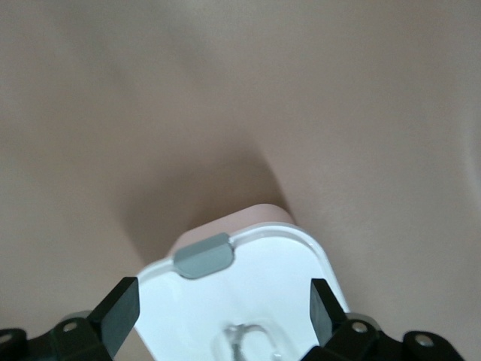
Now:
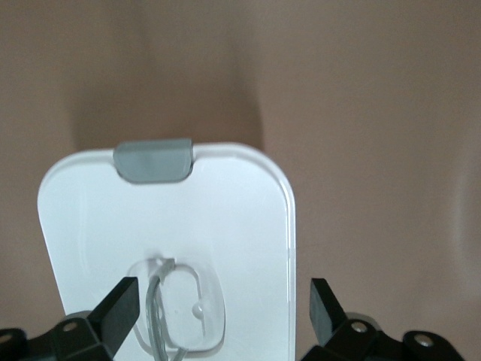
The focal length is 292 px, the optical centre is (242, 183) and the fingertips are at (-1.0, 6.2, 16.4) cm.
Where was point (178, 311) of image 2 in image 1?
out of view
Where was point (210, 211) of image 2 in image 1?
[259, 281]
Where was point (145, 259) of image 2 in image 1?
[221, 330]
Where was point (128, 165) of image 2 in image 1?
[187, 267]
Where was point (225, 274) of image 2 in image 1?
[288, 322]
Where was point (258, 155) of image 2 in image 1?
[282, 226]
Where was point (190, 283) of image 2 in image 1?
[263, 338]
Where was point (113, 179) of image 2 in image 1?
[179, 281]
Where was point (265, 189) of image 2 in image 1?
[296, 252]
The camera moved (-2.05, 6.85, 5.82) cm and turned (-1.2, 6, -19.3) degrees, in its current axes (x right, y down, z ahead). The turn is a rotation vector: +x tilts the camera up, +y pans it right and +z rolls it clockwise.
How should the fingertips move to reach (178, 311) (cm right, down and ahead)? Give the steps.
Same point in image 1: out of view, so can't triangulate
Depth ≈ 29.2 cm
Right of the camera = (x - centre x) × depth / focal length = (178 - 242) × 29.2 / 292 = -6.4 cm
Down from the camera = (y - centre y) × depth / focal length = (311 - 183) × 29.2 / 292 = 12.8 cm
Offset = (right, down, depth) - fingertips = (-6.4, 12.8, 29.2) - (-1.0, 6.2, 16.4) = (-5.4, 6.6, 12.8) cm
Between the fingers? no
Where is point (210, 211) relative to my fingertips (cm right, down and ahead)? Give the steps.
Same point in image 1: (259, 281)
Lens distortion: small
Corrected for the turn = (259, 281) rotated by (1.2, -6, 19.3) degrees = (197, 270)
Disparity in y = 270 - 211 = 59 px
Pixels from centre = 270 - 183 = 87 px
Depth = (focal length × move down - pixels from centre × move ahead) / disparity = (292 × 6.85 - 87 × 5.82) / 59 = (2000.2 - 506.34) / 59 = 1493.86 / 59 = 25.3 cm
Right of the camera = (x - centre x) × depth / focal length = (210 - 242) × 25.3 / 292 = -2.8 cm
Down from the camera = (y - centre y) × depth / focal length = (211 - 183) × 25.3 / 292 = 2.4 cm
Offset = (right, down, depth) - fingertips = (-2.8, 2.4, 25.3) - (-1.0, 6.2, 16.4) = (-1.8, -3.8, 8.9) cm
Between the fingers? no
